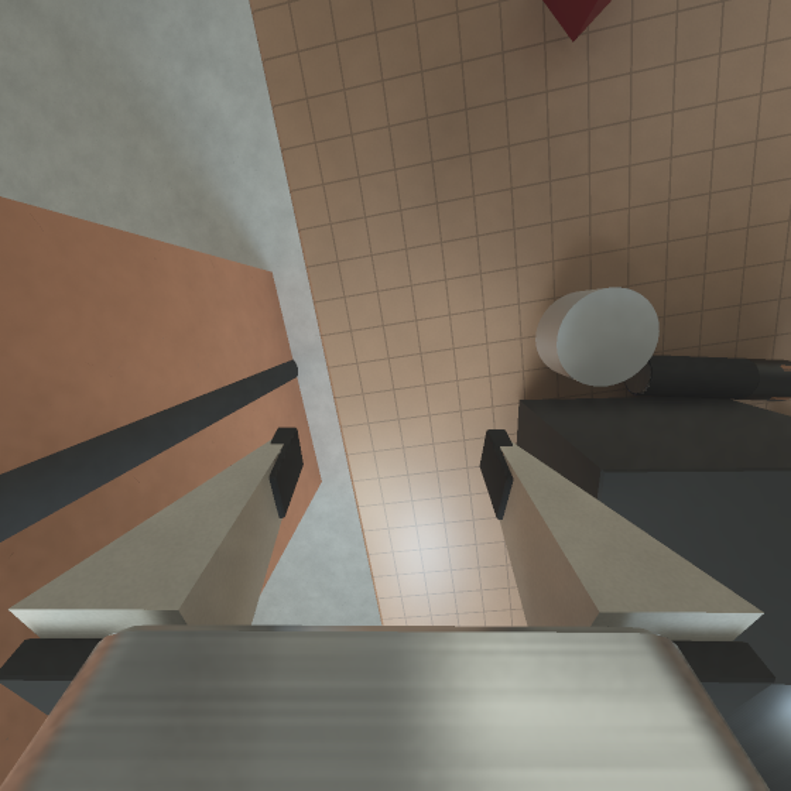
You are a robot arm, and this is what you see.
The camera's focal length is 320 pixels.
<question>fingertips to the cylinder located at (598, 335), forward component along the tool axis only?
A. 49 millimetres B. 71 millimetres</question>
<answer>A</answer>
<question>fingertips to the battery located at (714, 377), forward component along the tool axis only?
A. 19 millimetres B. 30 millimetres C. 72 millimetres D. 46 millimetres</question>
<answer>D</answer>
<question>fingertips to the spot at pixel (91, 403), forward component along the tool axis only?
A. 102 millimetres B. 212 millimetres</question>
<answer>B</answer>
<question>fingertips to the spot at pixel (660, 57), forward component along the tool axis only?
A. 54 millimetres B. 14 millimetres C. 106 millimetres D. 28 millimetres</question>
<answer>C</answer>
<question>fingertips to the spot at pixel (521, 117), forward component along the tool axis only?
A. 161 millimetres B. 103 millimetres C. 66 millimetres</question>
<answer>B</answer>
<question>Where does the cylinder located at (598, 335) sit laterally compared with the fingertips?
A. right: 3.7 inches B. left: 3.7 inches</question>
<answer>A</answer>
